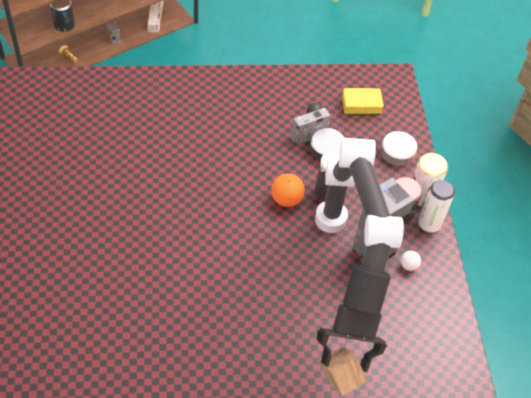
- dist the can near <324, 142> to the sponge near <362, 102>?
(A) 0.17 m
(B) 0.26 m
- A
- Distance of the sponge near <362, 102> from the lens?
(A) 4.02 m
(B) 2.06 m
- B
- distance point <358, 240> and point <159, 237>
(A) 0.44 m
(B) 0.63 m
(C) 0.92 m
- A
- The can near <324, 142> is how far from the camera?
(A) 4.75 m
(B) 1.97 m
(C) 3.06 m
- B
- What depth would a depth sensor at the camera report for point <299, 383>?
(A) 1.64 m
(B) 0.71 m
(C) 1.08 m
- A
